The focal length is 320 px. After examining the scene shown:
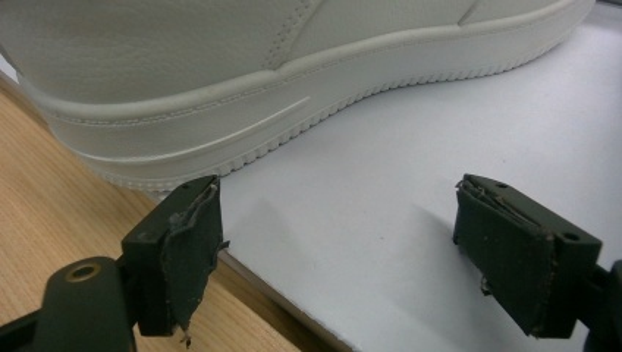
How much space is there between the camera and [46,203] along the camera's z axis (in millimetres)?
139

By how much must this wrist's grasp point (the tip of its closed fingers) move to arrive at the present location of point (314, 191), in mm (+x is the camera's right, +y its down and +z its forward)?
(-7, -1, 6)

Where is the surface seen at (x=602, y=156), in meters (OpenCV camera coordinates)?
(0.117, -0.008, 0.127)

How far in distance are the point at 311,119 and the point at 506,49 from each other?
10.0cm

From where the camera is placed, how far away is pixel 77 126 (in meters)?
0.09

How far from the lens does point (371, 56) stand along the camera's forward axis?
0.12m

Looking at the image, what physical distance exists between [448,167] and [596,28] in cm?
15.6

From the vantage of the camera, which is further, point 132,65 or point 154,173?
point 154,173

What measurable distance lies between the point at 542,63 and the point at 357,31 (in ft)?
0.39

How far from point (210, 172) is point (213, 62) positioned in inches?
1.66

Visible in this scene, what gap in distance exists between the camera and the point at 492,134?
0.14 metres

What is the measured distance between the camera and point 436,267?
10.0 centimetres

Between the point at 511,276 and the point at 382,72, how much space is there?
92mm

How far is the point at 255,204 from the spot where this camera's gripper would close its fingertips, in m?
0.03

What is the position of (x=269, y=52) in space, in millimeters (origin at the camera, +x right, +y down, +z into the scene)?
(-12, -37, 96)

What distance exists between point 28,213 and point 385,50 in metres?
0.16

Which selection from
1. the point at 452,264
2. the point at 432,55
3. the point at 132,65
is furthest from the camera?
the point at 432,55

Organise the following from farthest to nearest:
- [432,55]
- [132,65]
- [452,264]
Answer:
[432,55], [452,264], [132,65]

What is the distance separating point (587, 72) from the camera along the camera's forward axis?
0.16m

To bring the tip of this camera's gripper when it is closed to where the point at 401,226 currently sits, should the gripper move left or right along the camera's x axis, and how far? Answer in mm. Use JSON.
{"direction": "right", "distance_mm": 22}

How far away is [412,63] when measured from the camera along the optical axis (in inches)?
5.39

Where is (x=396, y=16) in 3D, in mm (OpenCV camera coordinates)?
(31, -57, 115)

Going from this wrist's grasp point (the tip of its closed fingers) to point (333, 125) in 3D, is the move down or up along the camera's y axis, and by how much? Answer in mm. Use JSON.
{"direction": "up", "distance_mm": 28}

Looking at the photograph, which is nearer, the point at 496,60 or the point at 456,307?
the point at 456,307

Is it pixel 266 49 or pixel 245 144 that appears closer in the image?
pixel 266 49

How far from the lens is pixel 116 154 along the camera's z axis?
0.320 feet

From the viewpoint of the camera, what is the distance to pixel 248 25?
0.283 feet
